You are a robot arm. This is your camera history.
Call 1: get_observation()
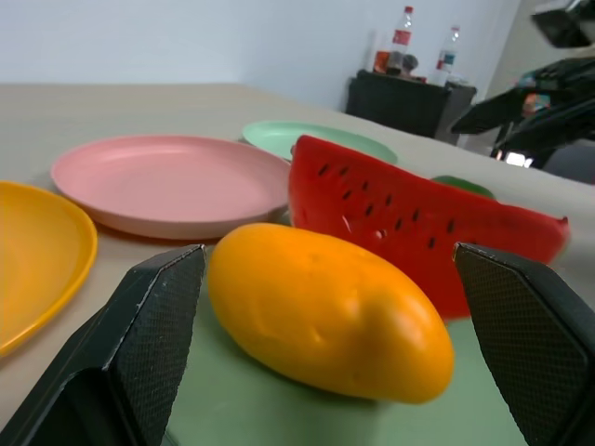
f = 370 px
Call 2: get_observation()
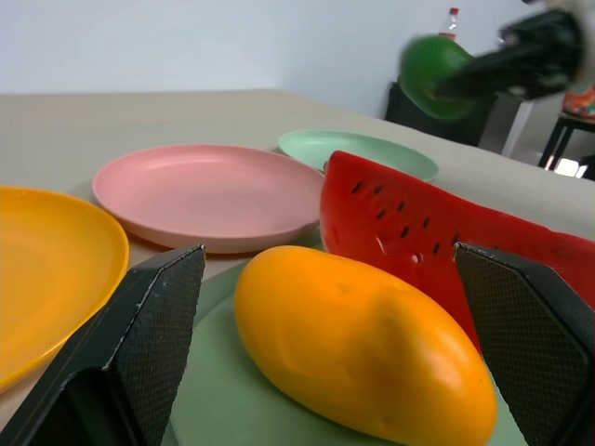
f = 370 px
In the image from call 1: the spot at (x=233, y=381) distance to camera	15.2 cm
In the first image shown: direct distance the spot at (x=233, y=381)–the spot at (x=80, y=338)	10.2 cm
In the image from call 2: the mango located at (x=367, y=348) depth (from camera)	12.1 cm
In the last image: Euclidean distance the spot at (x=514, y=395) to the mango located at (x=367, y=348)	5.1 cm
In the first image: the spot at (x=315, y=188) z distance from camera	21.8 cm
